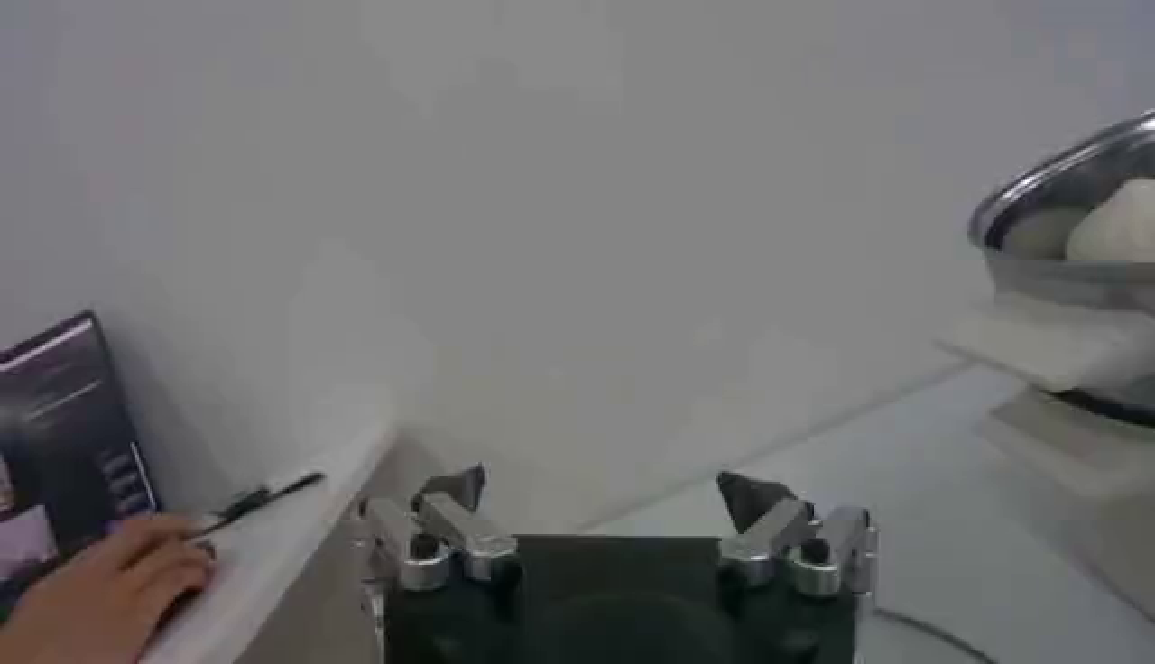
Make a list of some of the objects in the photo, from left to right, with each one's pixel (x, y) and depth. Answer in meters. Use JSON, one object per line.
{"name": "metal bowl", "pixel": [1085, 175], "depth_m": 0.370}
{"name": "white garlic bulb", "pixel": [1121, 228], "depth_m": 0.335}

